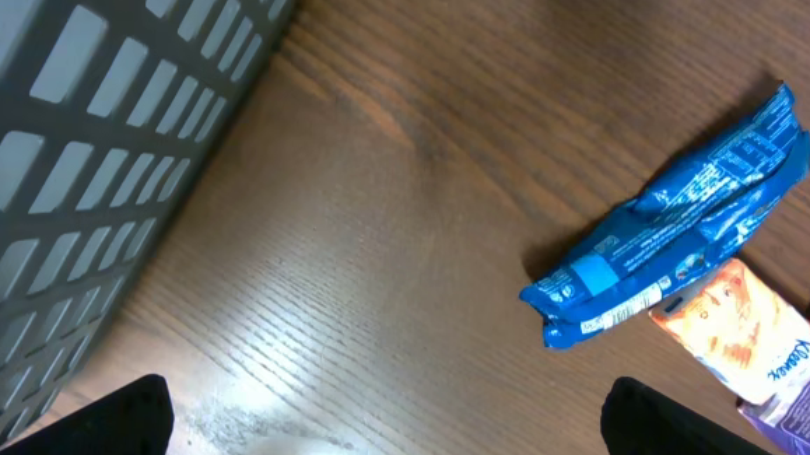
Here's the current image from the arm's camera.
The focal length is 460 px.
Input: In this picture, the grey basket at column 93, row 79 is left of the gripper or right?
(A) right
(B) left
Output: (B)
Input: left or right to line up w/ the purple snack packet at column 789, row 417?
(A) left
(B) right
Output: (B)
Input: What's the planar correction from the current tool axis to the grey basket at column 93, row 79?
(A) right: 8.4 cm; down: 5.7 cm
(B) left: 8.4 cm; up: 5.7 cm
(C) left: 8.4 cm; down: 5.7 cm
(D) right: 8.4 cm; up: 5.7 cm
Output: (B)
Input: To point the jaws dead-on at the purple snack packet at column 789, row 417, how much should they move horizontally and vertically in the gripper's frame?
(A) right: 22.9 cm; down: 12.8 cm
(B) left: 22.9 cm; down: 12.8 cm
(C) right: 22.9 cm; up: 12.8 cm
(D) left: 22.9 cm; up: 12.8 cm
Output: (A)
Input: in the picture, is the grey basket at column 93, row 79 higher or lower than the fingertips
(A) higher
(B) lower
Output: (A)
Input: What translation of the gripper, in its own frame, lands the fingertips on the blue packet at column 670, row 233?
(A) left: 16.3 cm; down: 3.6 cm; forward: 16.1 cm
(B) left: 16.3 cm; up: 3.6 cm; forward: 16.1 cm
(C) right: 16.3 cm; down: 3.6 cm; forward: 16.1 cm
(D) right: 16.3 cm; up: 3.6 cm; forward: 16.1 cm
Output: (C)
